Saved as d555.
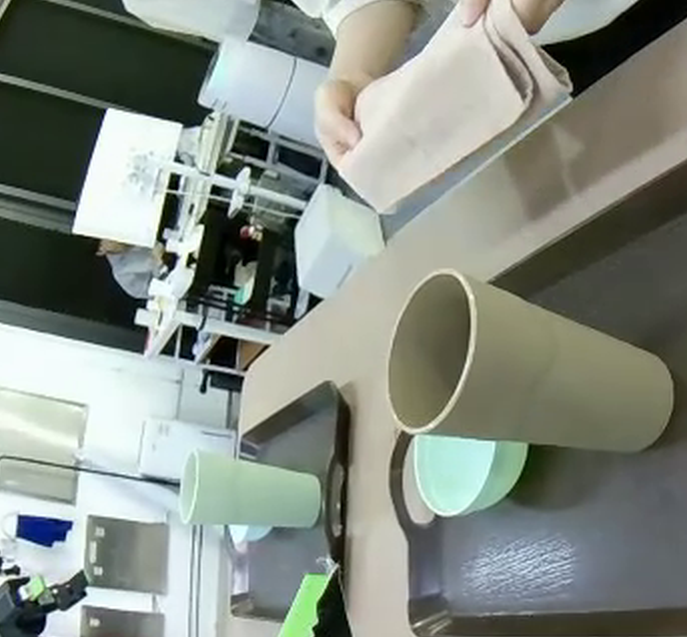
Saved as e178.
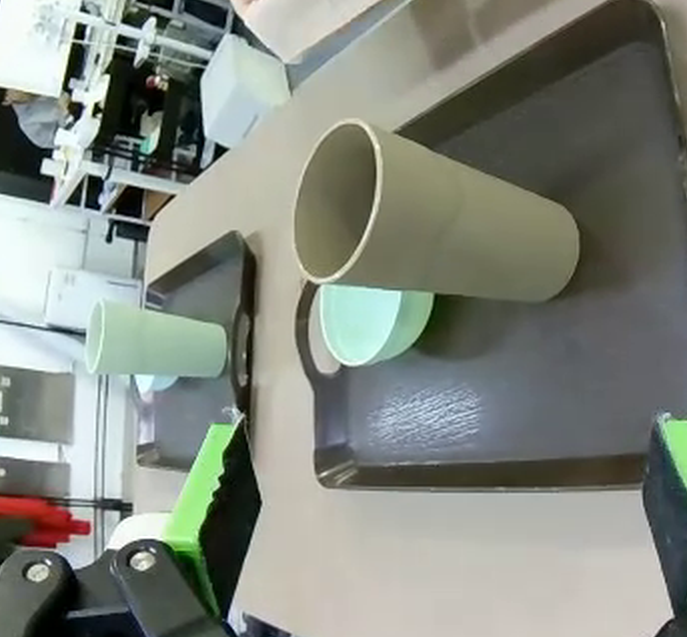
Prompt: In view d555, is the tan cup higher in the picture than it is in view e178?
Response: no

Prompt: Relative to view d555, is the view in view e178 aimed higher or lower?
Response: lower

